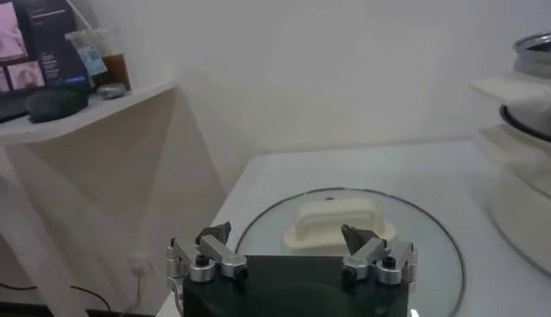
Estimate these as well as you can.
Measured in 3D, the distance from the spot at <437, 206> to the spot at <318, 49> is 0.37m.
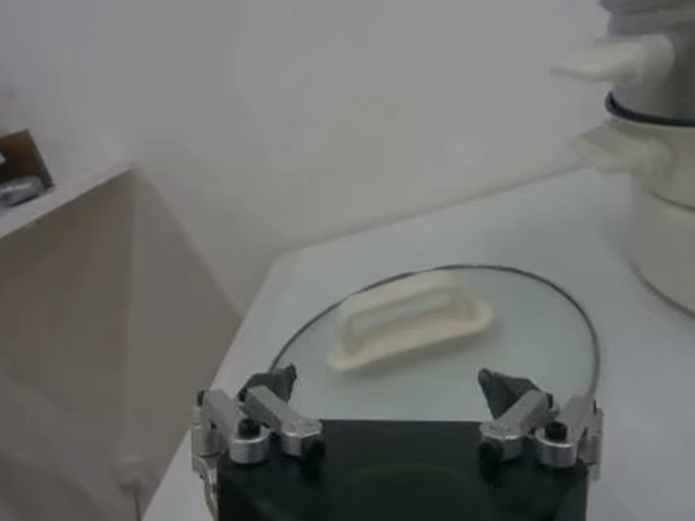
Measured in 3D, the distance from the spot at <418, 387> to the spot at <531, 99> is 0.43m.
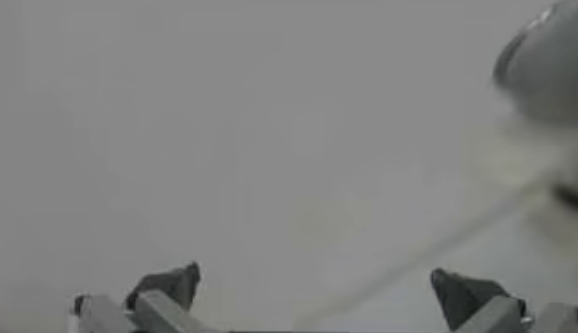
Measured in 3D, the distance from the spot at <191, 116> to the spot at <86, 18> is 0.15m.
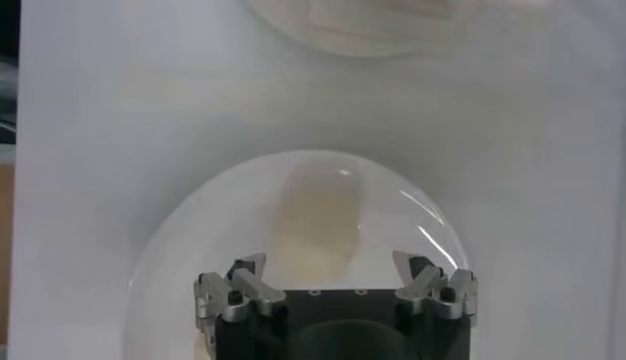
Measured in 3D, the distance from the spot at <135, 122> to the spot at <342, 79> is 0.19m.
